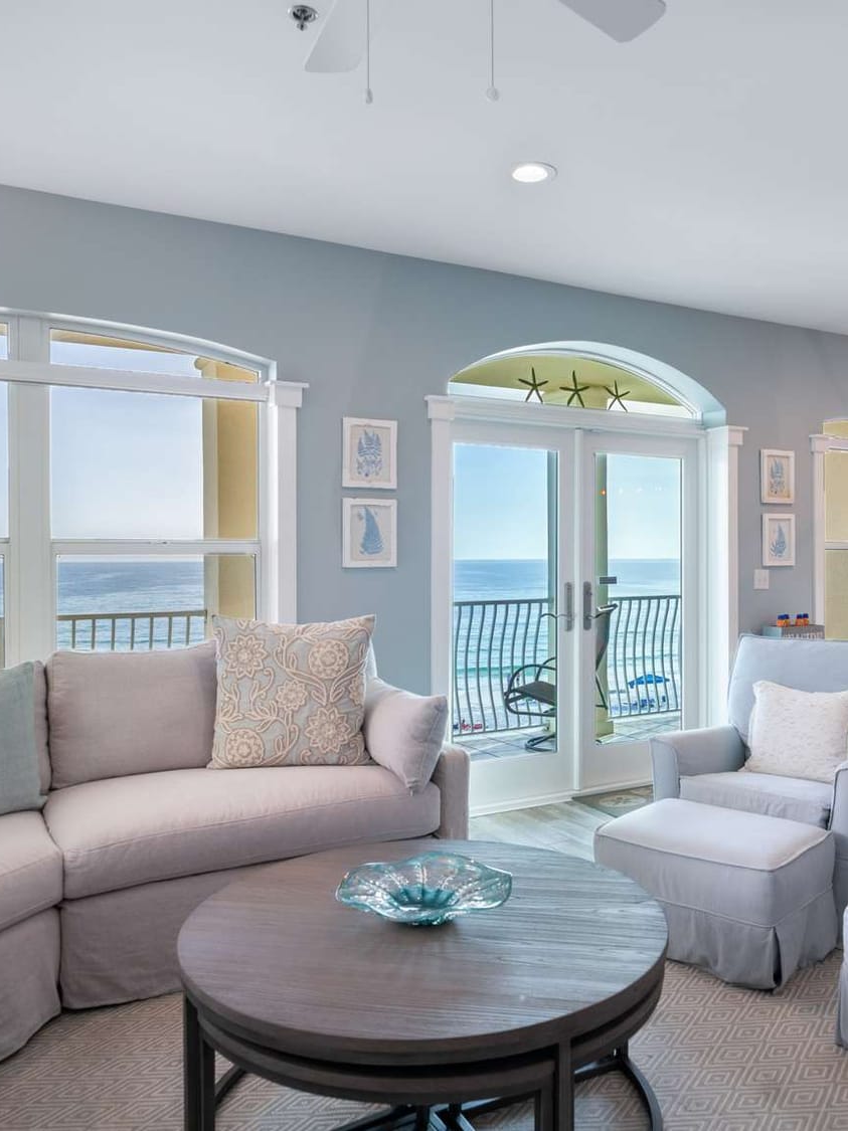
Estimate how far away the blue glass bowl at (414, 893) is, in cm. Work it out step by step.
Edge pixels: (345, 905), (511, 874)
Actual size ≈ 35.9 cm
Size in the image = sqrt((511 - 345)^2 + (905 - 874)^2) = 169 px
Focal length ≈ 910 px
Depth = focal length * actual size / size in the image = 910 * 35.9 / 169 = 193.3 cm
